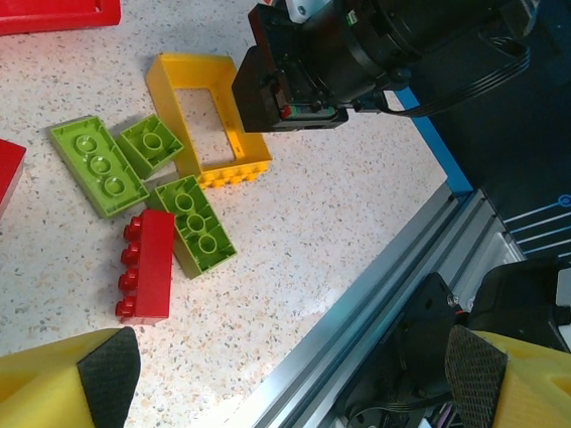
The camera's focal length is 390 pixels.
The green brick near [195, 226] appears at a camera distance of 27 cm.
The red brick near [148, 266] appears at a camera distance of 23 cm.
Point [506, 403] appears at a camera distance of 7 cm.
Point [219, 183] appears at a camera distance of 30 cm.
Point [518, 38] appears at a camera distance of 18 cm.
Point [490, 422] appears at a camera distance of 8 cm.
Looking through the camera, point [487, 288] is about 29 cm away.
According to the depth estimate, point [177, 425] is 23 cm from the camera.
